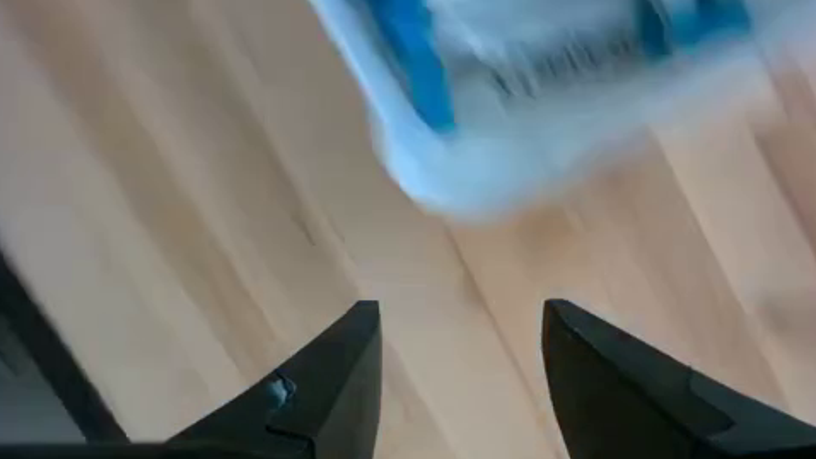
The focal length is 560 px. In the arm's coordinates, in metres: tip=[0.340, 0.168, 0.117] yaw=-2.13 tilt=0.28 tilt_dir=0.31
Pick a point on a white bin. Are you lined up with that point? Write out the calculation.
White bin: at (473, 171)
Where the gripper would land: (513, 227)
Offset right in the picture ≈ -0.008 m
Offset up in the picture ≈ 0.027 m
Picture right, in the arm's axes = (cos(yaw), sin(yaw)) = (cos(-2.13), sin(-2.13)) = (-0.531, -0.848)
Picture up, in the arm's axes = (-sin(yaw), cos(yaw)) = (0.848, -0.531)
Move = offset right · picture right + offset up · picture up = -0.008 · (-0.531, -0.848) + 0.027 · (0.848, -0.531) = (0.027, -0.008) m
New position = tip + move = (0.340, 0.168) + (0.027, -0.008) = (0.367, 0.160) m
Distance to move = √(0.027² + (-0.008)²) = 0.028 m
Lined up (within 0.02 m)? 0.028 ≥ 0.02, so no
